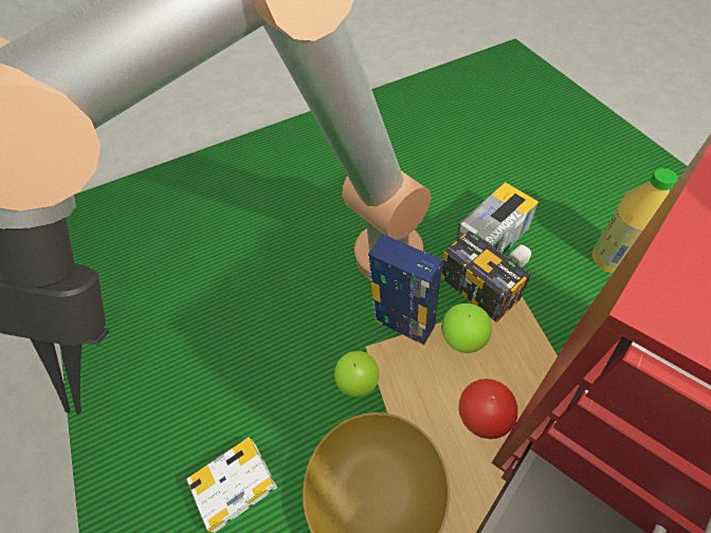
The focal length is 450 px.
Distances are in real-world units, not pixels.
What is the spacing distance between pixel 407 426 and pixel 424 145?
607mm

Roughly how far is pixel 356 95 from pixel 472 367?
43.3 centimetres

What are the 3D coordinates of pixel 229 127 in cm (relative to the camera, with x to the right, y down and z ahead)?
(-59.3, -65.8, 214.6)

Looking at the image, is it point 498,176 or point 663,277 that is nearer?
point 663,277

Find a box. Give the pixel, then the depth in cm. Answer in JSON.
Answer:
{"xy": [404, 288], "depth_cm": 59.4}

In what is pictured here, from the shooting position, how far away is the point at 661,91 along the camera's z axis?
202.7 cm

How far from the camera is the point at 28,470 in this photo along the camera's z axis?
1.33 meters

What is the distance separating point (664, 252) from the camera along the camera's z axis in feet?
0.88

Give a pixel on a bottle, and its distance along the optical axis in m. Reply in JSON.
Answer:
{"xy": [632, 219], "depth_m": 0.647}

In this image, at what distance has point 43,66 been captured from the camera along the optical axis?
1.000 feet

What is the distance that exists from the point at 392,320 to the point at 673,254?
461 millimetres

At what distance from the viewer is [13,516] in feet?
4.15

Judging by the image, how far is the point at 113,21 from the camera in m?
0.31

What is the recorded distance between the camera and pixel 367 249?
0.78m

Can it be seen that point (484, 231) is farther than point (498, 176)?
No

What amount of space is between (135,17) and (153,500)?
23.11 inches

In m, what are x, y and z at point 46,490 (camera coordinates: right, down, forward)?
(-0.866, 0.629, 1.295)

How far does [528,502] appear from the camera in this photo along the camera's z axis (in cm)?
48.2
